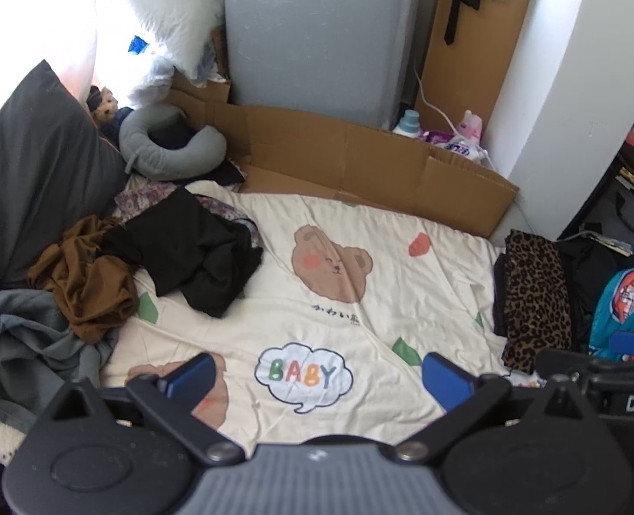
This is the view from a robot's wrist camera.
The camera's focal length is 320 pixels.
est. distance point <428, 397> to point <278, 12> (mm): 929
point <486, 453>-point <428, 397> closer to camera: point <486, 453>
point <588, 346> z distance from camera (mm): 579
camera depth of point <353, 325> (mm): 659
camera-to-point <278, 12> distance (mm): 610
